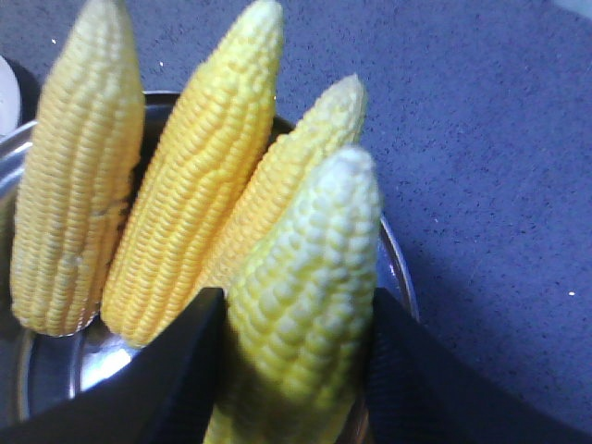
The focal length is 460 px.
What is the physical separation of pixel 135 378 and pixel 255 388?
0.109 ft

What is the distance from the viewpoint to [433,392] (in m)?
0.073

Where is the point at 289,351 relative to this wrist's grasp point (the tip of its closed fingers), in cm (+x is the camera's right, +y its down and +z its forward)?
(-0.2, 0.1, -2.3)

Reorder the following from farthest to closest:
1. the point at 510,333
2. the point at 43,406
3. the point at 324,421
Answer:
the point at 510,333 → the point at 43,406 → the point at 324,421

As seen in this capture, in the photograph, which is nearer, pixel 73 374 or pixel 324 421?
pixel 324 421

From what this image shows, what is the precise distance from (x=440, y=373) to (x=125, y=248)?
178 mm

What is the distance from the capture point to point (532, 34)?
16.13 inches

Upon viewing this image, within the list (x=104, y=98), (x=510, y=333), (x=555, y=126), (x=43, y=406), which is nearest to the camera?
(x=104, y=98)

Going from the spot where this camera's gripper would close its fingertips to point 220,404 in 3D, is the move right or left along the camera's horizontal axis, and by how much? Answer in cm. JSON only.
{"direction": "left", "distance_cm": 1.9}

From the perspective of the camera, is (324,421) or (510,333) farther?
(510,333)

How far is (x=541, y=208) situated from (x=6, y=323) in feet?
1.174

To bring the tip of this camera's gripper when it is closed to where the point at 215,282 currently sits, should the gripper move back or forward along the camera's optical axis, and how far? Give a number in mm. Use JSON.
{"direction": "forward", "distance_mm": 78}

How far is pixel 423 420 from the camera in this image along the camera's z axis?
72 millimetres

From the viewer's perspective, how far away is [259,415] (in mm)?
102

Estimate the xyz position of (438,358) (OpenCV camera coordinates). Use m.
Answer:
(0.025, 0.028, 0.085)

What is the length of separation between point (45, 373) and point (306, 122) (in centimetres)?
21.5

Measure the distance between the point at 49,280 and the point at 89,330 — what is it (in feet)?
0.223

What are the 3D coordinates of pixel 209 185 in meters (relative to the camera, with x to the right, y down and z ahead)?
(-0.038, -0.009, 0.194)

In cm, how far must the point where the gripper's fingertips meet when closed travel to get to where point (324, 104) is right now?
8.9

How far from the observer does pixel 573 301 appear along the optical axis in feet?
1.032

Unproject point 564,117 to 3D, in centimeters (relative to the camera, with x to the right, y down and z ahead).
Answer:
(21.1, -7.1, 37.4)

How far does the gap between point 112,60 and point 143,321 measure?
123mm

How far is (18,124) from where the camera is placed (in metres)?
0.365

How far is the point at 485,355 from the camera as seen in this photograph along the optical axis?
0.303 m

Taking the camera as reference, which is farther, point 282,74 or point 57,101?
point 282,74

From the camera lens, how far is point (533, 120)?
0.375 m

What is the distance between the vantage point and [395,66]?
1.323 feet
